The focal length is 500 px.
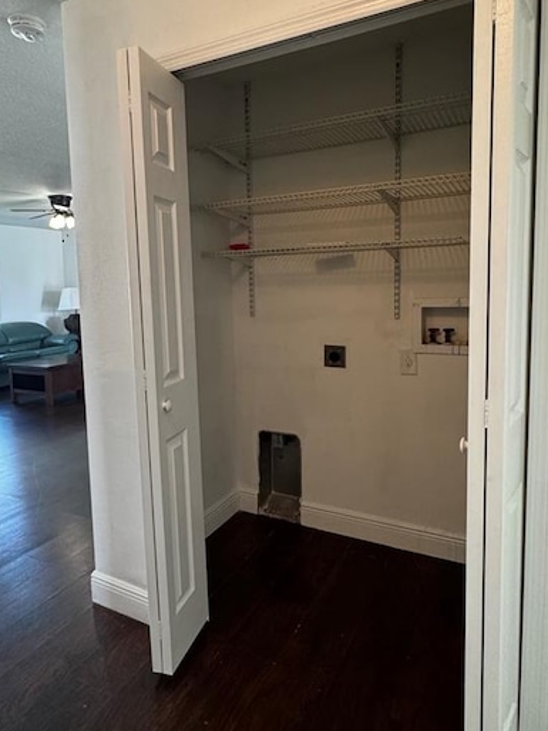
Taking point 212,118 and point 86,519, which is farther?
point 86,519

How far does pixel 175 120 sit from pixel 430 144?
1192 millimetres

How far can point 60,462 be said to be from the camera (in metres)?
4.11

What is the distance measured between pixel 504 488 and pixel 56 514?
2.84 meters

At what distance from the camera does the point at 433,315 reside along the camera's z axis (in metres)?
2.39

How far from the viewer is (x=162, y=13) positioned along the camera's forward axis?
1.68 m

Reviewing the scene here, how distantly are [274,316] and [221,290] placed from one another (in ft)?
1.07

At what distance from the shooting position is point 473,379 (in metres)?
1.13

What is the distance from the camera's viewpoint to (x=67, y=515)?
124 inches

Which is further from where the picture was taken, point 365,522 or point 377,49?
point 365,522

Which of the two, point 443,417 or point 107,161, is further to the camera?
point 443,417

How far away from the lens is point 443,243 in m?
2.23

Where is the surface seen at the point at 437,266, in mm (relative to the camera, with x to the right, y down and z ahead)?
(745, -462, 2303)

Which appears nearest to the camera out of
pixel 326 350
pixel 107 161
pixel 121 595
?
pixel 107 161

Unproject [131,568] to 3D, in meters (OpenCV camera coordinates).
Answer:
(-0.61, 0.85, 2.15)

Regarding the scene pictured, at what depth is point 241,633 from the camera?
204 centimetres

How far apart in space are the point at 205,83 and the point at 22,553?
8.78 feet

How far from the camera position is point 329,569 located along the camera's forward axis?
2458mm

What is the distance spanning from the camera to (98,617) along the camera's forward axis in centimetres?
218

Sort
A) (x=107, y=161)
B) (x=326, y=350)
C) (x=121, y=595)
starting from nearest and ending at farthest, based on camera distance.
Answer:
(x=107, y=161)
(x=121, y=595)
(x=326, y=350)

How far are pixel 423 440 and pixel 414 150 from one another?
4.48 ft

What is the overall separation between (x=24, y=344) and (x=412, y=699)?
24.3ft

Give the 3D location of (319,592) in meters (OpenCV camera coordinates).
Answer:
(0.19, 1.00, 2.29)
